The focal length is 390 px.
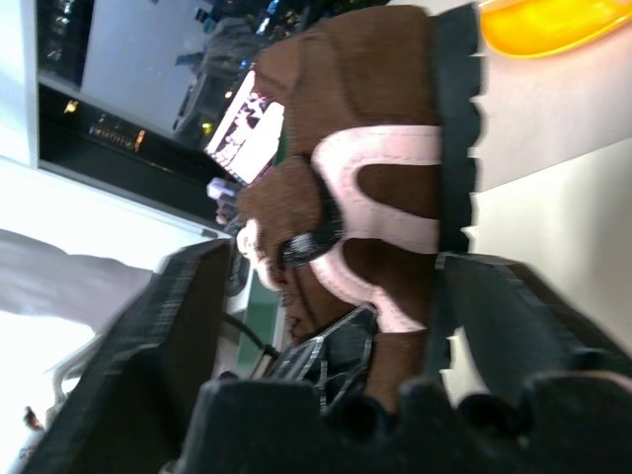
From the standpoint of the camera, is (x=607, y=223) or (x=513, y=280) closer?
(x=513, y=280)

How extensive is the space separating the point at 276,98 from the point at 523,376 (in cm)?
10.1

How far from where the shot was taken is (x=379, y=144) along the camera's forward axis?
0.110m

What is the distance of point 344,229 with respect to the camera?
0.116m

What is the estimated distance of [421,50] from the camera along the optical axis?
110 millimetres

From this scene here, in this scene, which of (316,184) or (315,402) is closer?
(315,402)

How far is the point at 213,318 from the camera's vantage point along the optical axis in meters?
0.085

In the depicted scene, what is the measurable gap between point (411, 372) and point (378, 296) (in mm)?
25

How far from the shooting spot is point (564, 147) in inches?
9.75

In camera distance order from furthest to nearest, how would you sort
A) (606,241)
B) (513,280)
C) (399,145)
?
(606,241) > (399,145) > (513,280)

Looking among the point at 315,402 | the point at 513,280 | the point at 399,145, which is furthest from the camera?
the point at 399,145

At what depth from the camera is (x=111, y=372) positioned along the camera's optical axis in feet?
0.202

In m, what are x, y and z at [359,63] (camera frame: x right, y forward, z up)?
(0.014, 0.111, 0.050)

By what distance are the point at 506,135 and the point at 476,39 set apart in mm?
206

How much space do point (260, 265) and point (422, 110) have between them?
70 mm

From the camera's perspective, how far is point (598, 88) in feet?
0.787

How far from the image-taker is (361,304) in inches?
4.74

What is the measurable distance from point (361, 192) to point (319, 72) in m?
0.037

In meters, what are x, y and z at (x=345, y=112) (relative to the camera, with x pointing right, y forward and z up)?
(0.010, 0.111, 0.036)

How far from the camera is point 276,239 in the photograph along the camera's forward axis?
4.82 inches

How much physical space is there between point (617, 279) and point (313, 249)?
0.182 metres

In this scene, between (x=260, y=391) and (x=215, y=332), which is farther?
(x=215, y=332)

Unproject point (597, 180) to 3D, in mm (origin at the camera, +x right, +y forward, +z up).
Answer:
(167, 224, 33)
